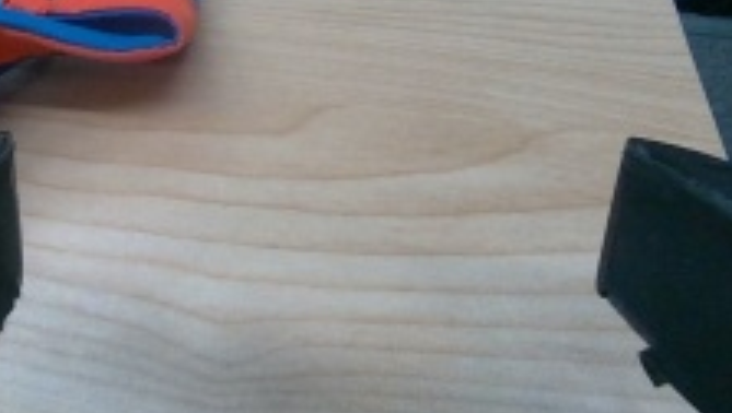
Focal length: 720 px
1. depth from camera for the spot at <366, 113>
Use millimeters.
182 mm
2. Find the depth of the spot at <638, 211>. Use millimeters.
95 mm
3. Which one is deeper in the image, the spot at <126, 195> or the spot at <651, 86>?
The spot at <651, 86>
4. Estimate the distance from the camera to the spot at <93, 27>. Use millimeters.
165 mm
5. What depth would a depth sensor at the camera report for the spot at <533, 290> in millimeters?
150 mm
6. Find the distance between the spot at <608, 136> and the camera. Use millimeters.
182 mm
